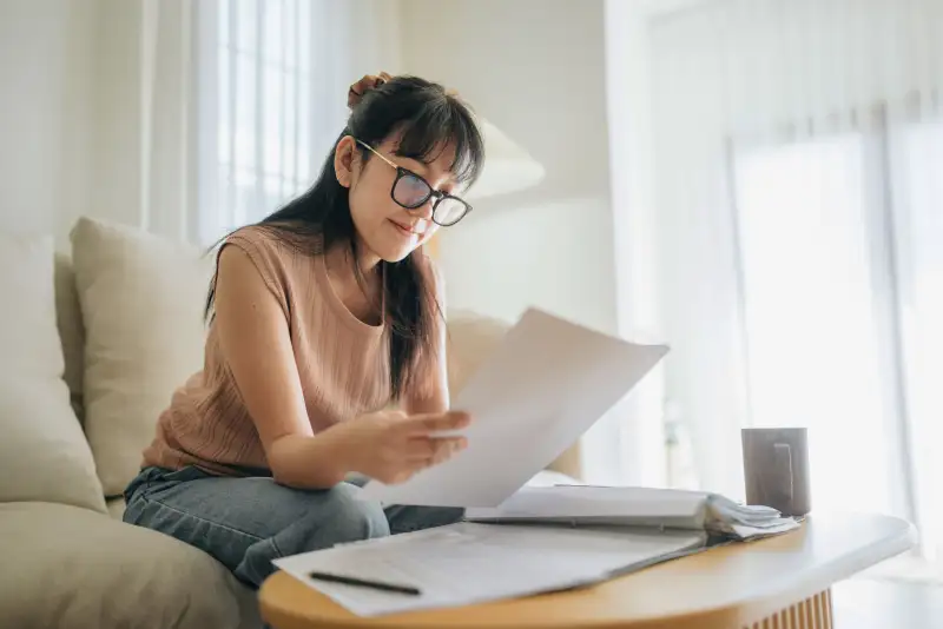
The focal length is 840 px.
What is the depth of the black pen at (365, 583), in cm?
60.0
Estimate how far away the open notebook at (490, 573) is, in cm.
67.7
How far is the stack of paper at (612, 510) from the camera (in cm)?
82.9
